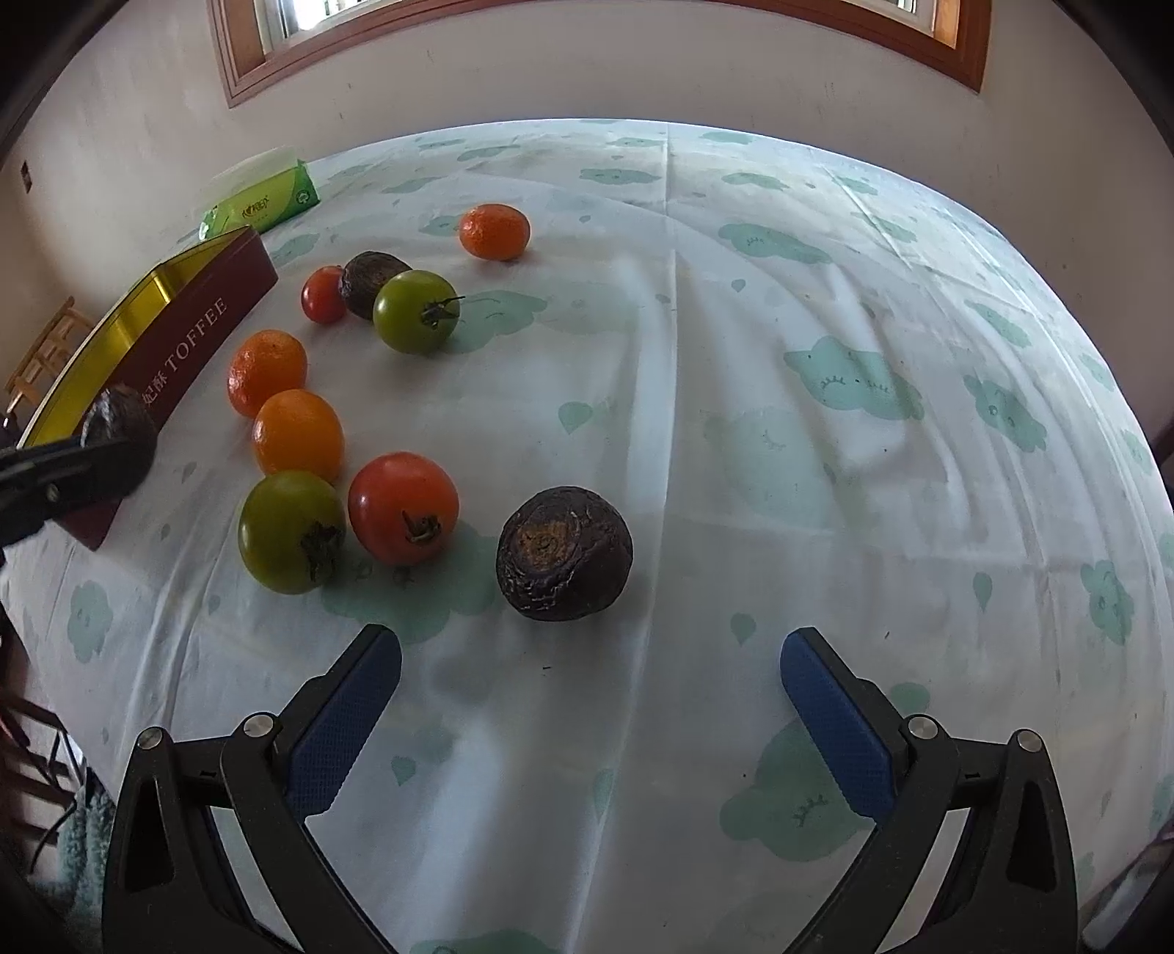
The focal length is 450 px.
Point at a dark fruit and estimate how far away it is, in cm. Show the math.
Location: (564, 551)
Opposite edges: (497, 554), (632, 554)
Span in pixels = 632 − 497 = 135 px
Physical span ≈ 3.4 cm
Depth = focal length × physical span ÷ span in pixels = 450 × 3.4 ÷ 135 = 11.3 cm
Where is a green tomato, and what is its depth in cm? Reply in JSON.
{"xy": [291, 528], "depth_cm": 10.5}
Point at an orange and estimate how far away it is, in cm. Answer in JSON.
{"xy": [295, 428], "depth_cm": 12.6}
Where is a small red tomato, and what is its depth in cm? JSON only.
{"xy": [323, 306], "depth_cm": 18.7}
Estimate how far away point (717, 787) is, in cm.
9.4
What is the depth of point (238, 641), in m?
0.114
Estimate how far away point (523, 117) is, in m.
0.590
